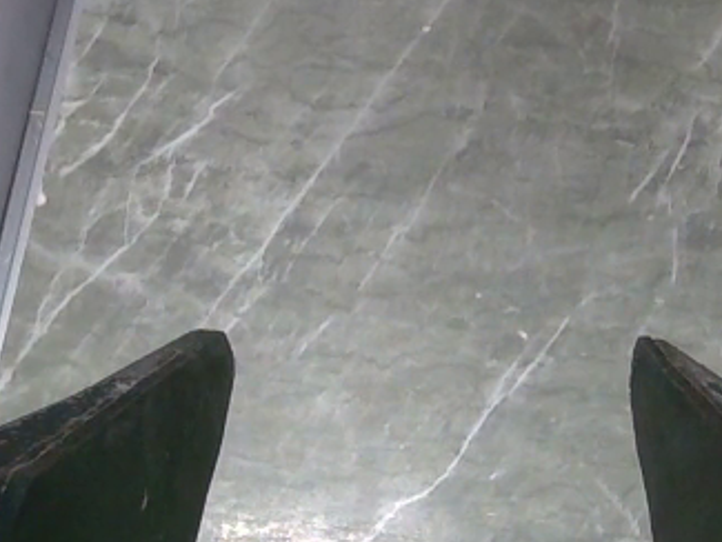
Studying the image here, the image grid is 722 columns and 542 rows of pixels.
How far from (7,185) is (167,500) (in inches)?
10.61

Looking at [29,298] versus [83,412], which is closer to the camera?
[83,412]

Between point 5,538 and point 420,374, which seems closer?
point 5,538

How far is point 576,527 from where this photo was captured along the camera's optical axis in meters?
0.323

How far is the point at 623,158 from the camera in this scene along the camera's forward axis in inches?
12.42

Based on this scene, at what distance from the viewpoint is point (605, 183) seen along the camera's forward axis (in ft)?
1.038

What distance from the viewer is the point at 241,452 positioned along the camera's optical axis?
33.2 centimetres

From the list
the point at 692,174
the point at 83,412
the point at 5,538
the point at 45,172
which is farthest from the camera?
the point at 45,172

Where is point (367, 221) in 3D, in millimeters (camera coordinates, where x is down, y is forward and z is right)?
(-19, 324, 3)

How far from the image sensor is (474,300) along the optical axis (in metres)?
0.322

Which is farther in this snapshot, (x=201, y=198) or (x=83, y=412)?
(x=201, y=198)

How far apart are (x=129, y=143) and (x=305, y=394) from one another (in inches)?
4.44

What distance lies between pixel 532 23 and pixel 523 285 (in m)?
0.098

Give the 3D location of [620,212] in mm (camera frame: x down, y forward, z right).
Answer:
(-22, 316, 97)

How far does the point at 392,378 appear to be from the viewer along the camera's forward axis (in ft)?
1.069

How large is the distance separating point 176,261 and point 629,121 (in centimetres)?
17.6

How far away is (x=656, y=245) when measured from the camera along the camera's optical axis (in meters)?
0.316

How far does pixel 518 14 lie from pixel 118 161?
0.157 meters

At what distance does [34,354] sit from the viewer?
33.6cm

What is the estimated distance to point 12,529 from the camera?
0.272 feet

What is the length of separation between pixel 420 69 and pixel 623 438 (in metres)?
0.157

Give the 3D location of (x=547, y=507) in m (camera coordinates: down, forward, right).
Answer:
(0.089, 0.323, 0.070)

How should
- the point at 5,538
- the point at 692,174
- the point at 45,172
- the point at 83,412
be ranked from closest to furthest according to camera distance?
1. the point at 5,538
2. the point at 83,412
3. the point at 692,174
4. the point at 45,172
